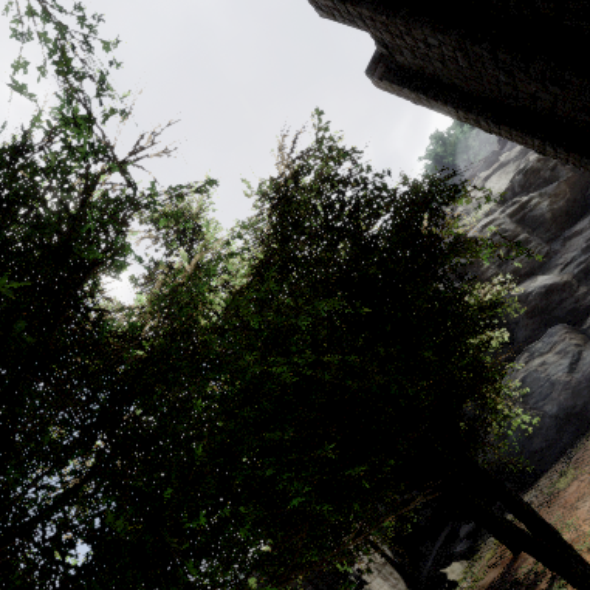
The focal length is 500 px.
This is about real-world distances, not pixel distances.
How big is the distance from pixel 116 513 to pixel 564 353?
23.0 meters

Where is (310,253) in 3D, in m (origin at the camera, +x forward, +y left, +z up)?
(10.71, -0.26, 0.81)

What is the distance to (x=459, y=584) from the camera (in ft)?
60.0

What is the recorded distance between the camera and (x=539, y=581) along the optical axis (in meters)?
13.0

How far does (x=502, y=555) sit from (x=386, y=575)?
241 inches

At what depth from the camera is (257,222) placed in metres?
10.3

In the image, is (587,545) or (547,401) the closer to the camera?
(587,545)

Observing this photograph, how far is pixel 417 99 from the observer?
57.5 feet

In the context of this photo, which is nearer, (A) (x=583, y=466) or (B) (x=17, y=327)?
(B) (x=17, y=327)

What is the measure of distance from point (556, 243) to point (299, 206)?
72.0ft

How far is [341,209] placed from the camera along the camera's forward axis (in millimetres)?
9445

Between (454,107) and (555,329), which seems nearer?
(454,107)

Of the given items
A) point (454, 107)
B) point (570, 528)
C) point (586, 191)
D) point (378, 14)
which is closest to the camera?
point (378, 14)

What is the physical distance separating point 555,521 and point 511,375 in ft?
31.2

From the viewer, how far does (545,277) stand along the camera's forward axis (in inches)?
1012

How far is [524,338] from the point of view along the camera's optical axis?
25.6 meters

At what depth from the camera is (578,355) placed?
71.2 feet

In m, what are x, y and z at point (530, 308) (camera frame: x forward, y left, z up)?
(25.23, -10.94, -0.87)

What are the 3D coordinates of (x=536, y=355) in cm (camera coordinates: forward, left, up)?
(2338, -1055, -286)

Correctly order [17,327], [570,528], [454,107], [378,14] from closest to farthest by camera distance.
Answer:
[17,327]
[378,14]
[570,528]
[454,107]

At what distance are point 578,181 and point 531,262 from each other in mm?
6122

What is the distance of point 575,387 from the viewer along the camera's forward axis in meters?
20.7

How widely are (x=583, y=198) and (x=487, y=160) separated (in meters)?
46.3
